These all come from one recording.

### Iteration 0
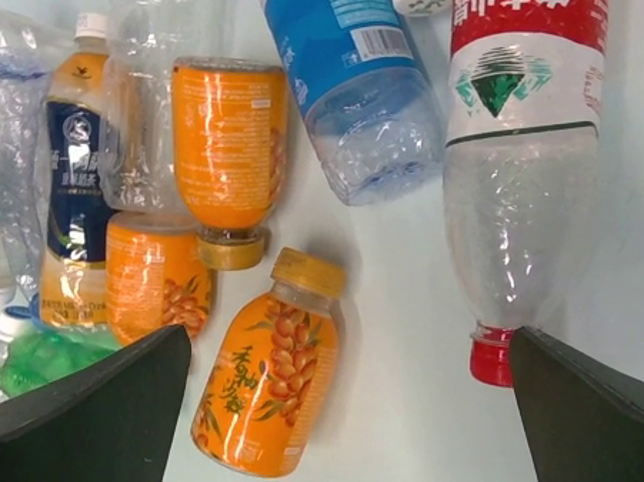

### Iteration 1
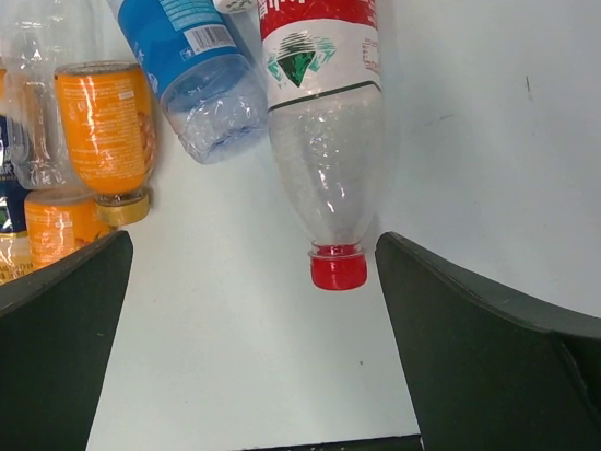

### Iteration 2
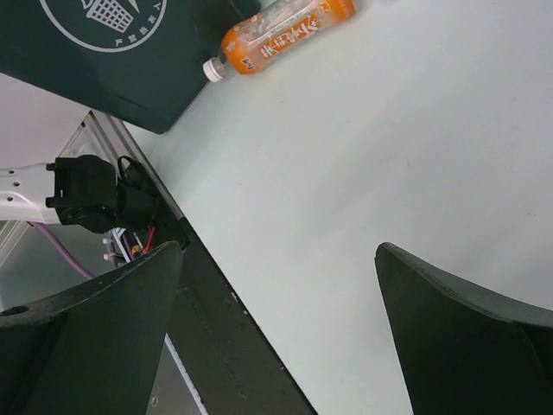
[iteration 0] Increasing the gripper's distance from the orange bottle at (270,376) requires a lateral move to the right.
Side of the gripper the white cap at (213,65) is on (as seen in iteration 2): left
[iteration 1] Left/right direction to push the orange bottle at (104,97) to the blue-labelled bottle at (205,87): right.
